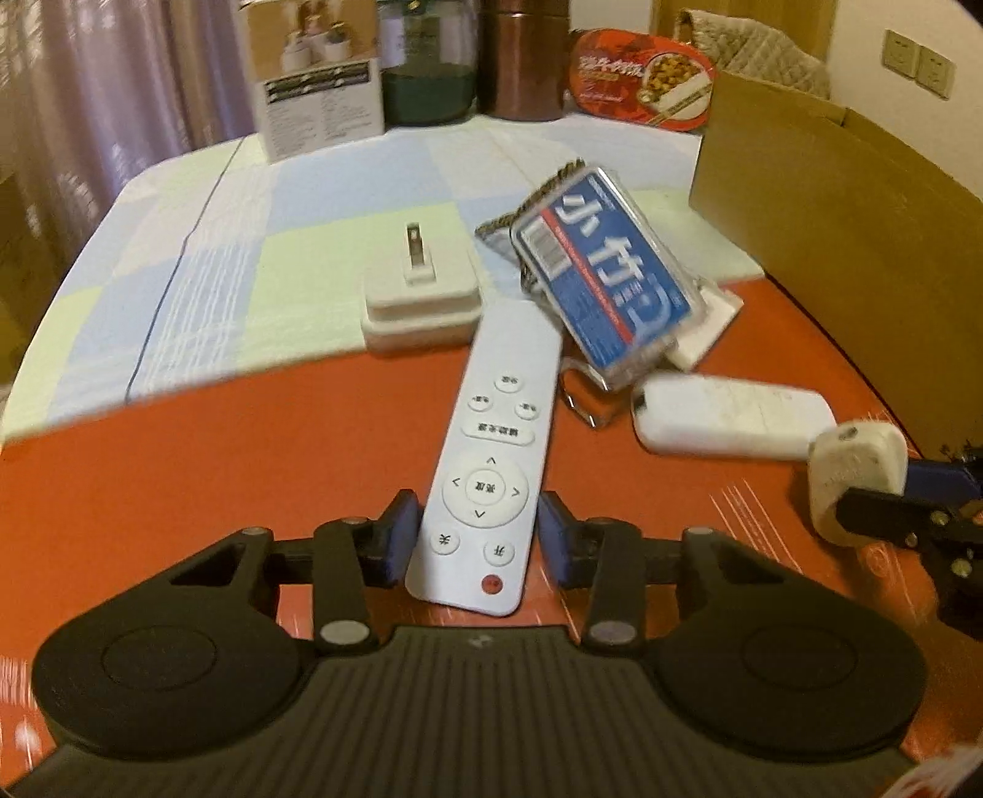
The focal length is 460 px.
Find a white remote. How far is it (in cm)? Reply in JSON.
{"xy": [469, 561], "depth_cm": 14.9}
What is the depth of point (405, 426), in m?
0.20
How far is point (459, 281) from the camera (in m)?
0.22
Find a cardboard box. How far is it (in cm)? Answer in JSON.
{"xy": [308, 56], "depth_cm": 33.9}
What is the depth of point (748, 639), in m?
0.05
